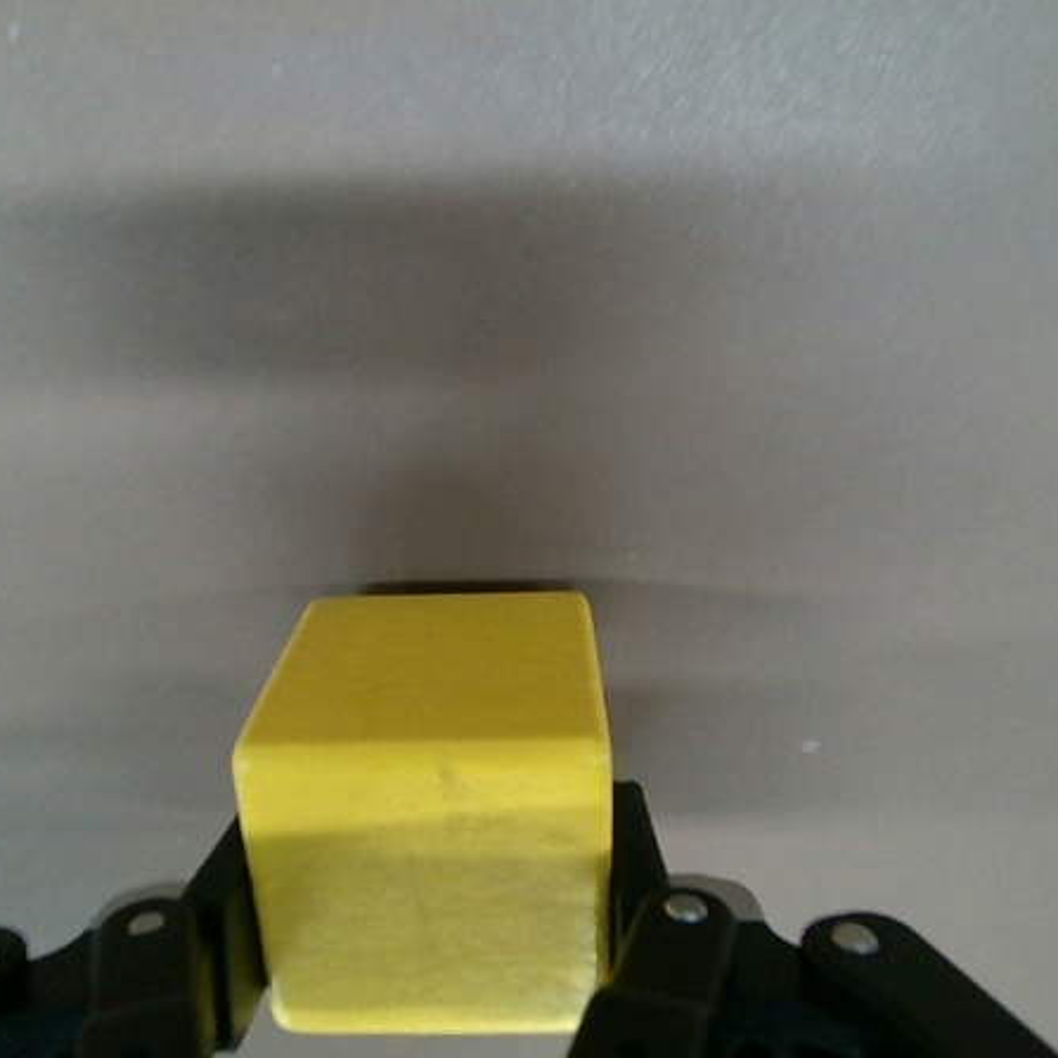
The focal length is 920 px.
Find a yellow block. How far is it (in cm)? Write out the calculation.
Position in the image: (422, 756)
Edge pixels: (241, 819), (608, 810)
Span in the image = √((608 - 241)² + (819 - 810)²) = 367 px
Actual span ≈ 4.7 cm
Distance = focal length × actual span / span in the image = 920 × 4.7 / 367 = 11.8 cm
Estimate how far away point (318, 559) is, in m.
0.164
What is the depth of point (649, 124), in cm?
13.8
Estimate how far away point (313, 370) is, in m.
0.153
